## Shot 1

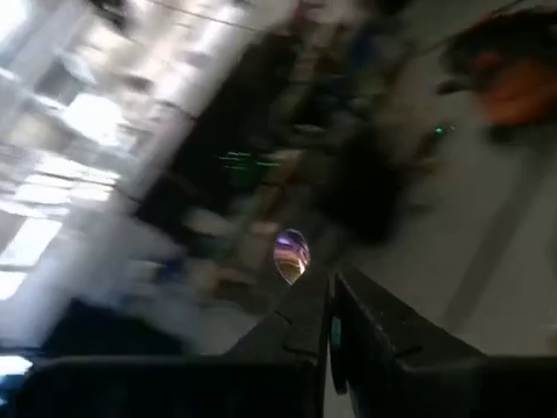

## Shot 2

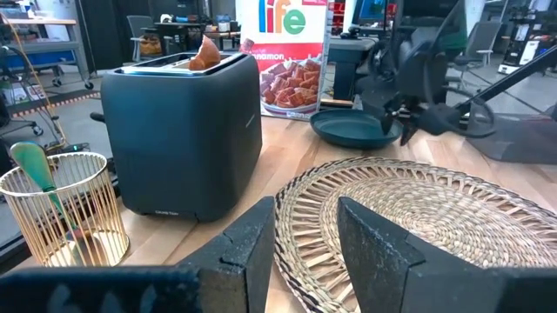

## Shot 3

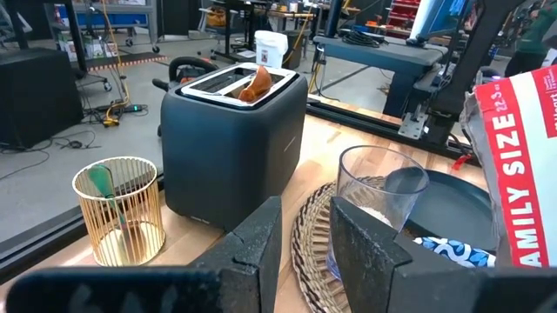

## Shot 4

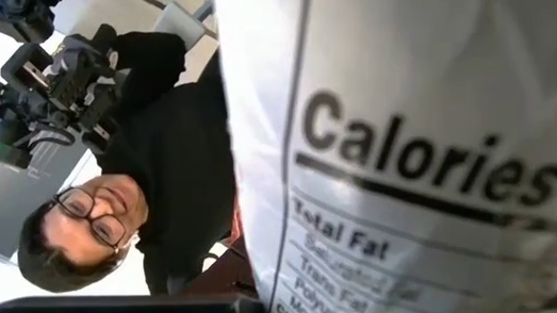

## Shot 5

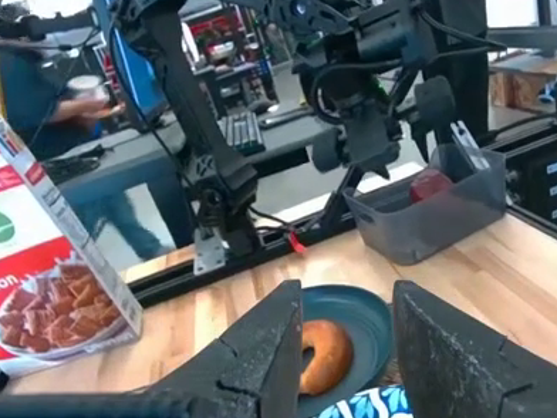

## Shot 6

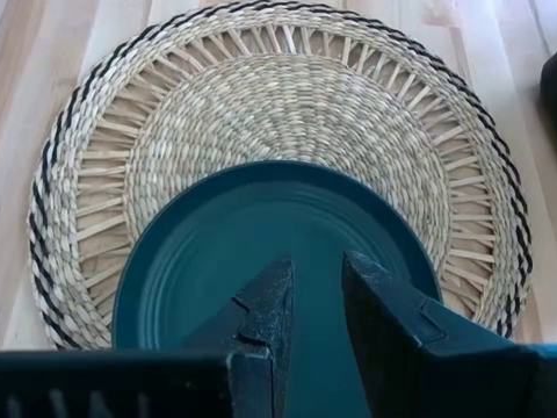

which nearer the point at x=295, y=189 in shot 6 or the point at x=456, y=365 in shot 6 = point at x=456, y=365 in shot 6
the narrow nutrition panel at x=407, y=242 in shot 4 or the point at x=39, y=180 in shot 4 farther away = point at x=39, y=180 in shot 4
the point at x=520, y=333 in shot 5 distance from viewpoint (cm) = 42
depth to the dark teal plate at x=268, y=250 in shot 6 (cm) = 26
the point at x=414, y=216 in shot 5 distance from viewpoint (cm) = 55
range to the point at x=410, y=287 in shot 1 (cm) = 228
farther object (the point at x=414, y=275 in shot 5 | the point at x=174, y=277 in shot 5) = point at x=174, y=277 in shot 5
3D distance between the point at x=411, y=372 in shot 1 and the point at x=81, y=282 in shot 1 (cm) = 324
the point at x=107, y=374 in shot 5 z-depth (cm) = 59
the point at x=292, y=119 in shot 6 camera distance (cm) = 32
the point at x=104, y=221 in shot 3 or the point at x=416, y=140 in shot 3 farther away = point at x=416, y=140 in shot 3
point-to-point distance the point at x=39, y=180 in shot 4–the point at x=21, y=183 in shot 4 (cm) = 8
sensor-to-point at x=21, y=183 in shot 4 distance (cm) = 173
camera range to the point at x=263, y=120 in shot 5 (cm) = 142
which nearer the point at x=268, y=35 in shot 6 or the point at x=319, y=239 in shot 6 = point at x=319, y=239 in shot 6
